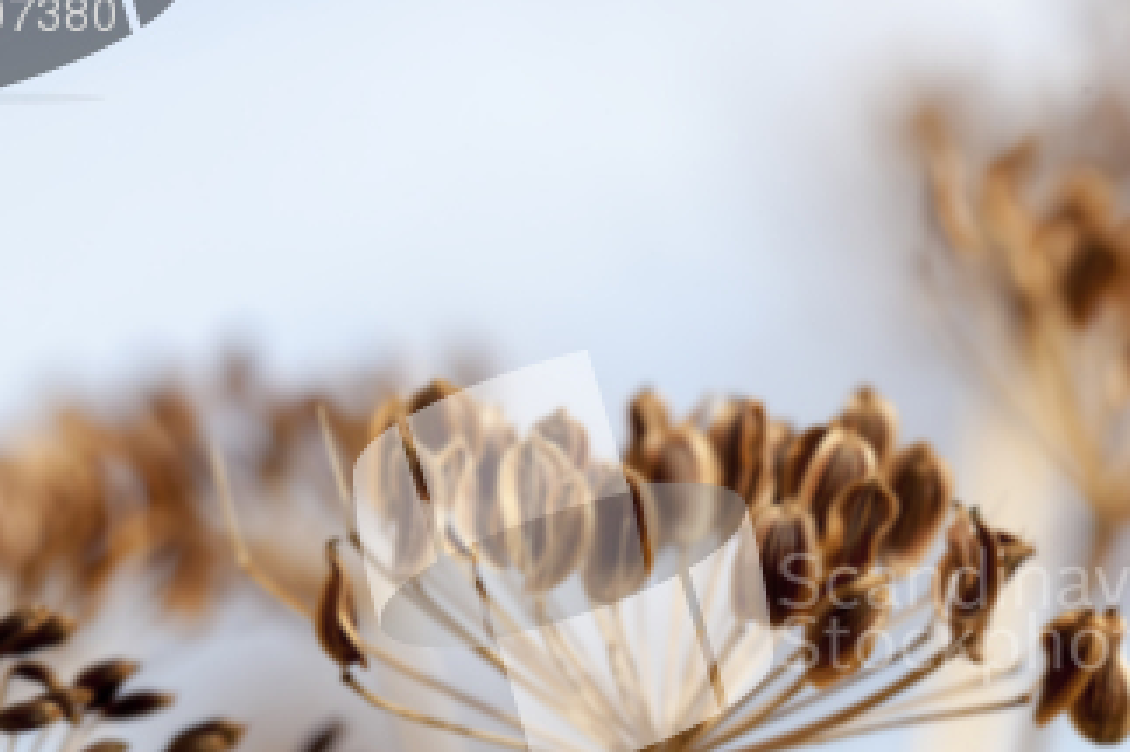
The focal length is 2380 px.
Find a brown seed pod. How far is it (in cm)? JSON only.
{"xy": [974, 575], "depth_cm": 8.2}
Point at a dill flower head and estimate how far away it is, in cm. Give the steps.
Pixel: (659, 526)
Edge pixels: (337, 561), (1128, 666)
Span in the image = sqrt((1128 - 337)^2 + (666 - 561)^2) = 798 px
Physical span: about 2.8 cm
Distance from the camera = focal length * physical span / span in the image = 2380 * 2.8 / 798 = 8.4 cm
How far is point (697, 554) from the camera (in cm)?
8.6
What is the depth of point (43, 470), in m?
0.104
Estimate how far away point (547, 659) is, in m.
0.084
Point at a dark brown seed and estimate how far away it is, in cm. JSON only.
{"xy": [914, 501], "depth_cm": 8.5}
